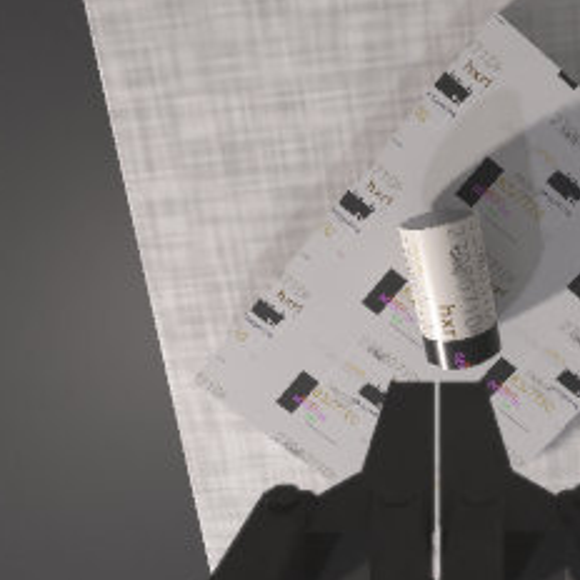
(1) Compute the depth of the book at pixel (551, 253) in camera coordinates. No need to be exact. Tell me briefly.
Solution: 10 inches or so.
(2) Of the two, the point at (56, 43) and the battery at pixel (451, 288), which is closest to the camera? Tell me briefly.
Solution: The battery at pixel (451, 288) is nearer.
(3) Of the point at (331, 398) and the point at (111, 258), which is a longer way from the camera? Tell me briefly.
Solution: The point at (111, 258) is more distant.
